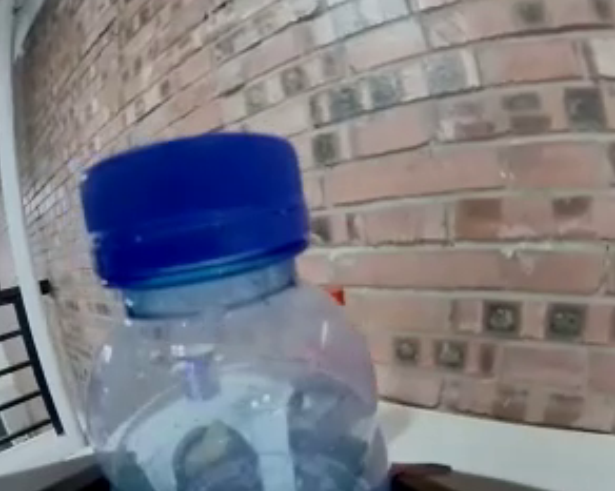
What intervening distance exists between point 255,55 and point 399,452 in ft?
2.172

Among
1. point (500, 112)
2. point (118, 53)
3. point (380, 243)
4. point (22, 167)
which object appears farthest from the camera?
point (22, 167)

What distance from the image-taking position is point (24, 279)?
3.735 ft

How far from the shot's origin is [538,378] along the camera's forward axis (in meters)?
0.361

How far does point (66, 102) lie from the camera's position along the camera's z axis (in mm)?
992

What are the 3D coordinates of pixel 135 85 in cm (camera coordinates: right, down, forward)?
(-42.5, -43.4, 73.1)

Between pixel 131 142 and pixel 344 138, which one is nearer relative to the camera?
pixel 344 138

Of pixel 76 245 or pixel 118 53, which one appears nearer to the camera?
pixel 118 53

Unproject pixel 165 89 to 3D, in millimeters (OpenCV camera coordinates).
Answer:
(-312, -371, 671)

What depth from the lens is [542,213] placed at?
0.354 meters

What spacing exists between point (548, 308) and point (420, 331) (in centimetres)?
17.2

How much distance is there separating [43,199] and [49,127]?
37.2 cm

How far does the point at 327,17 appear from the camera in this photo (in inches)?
18.13

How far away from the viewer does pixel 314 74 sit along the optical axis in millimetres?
485

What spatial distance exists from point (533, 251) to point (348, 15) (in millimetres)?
408

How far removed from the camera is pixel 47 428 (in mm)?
1285

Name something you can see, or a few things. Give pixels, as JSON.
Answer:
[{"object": "blue cap", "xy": [196, 211]}]

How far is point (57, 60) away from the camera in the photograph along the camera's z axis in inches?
40.27
